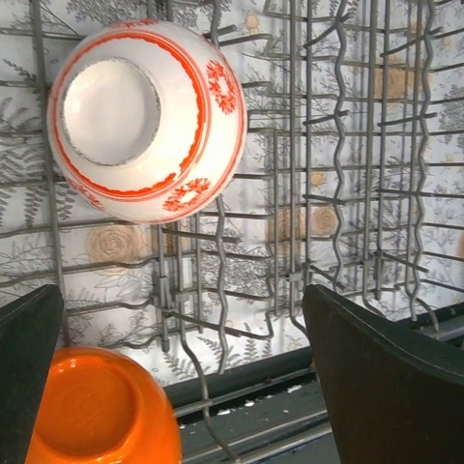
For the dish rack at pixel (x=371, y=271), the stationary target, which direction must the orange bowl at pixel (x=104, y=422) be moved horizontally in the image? right
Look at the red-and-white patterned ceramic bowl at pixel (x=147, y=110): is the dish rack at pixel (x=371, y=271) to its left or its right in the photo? right
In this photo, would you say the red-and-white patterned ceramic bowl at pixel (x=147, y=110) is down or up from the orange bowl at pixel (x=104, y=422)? up
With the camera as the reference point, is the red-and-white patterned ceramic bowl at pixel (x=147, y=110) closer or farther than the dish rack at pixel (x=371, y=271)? closer
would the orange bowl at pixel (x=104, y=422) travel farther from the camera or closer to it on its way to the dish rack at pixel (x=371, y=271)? farther
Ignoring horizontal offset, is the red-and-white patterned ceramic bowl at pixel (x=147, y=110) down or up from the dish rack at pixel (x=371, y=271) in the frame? up
